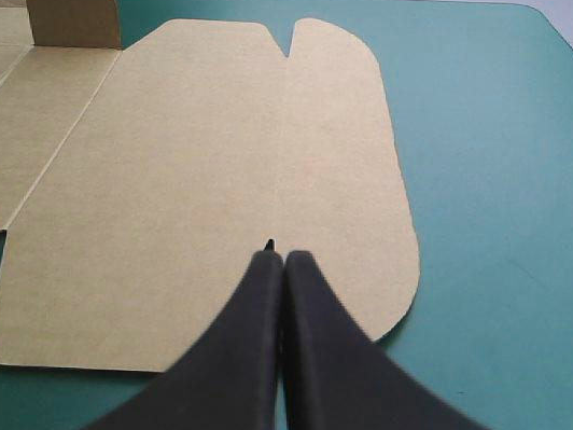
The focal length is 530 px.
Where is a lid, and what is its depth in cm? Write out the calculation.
Position in the image: (235, 164)
Edges: (29, 196), (405, 193)
Size in the image = √((405 − 29)² + (196 − 193)²) = 376 px
Actual size ≈ 27.3 cm
Depth = focal length × actual size ÷ size in the image = 530 × 27.3 ÷ 376 = 38.5 cm
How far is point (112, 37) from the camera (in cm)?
54.7
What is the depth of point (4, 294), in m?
0.32
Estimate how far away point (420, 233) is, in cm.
37.5
